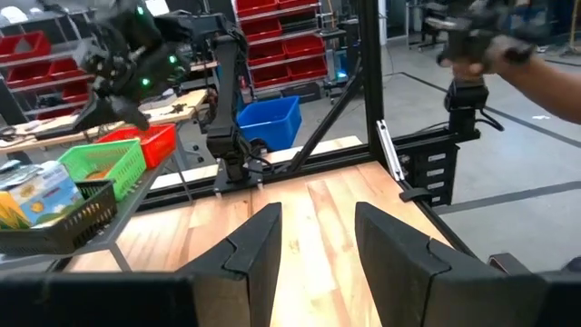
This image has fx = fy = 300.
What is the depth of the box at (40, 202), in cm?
38.1
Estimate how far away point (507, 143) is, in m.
2.35
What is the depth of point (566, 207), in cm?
163.3
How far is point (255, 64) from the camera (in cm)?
425.7
